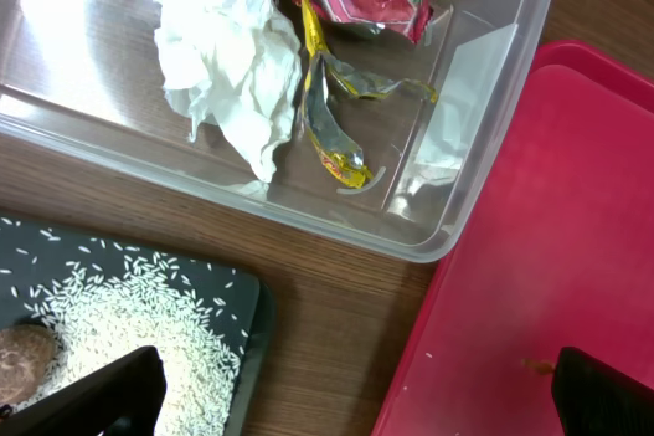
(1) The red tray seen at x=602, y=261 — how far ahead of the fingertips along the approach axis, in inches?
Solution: 8.7 in
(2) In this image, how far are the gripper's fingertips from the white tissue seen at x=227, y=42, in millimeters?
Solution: 203 mm
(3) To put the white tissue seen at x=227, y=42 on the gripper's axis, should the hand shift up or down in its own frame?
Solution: up
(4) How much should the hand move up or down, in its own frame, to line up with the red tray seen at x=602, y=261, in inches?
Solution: 4.1 in down
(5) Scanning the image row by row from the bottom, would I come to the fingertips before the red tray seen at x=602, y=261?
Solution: yes
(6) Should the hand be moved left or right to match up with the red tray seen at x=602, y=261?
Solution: right
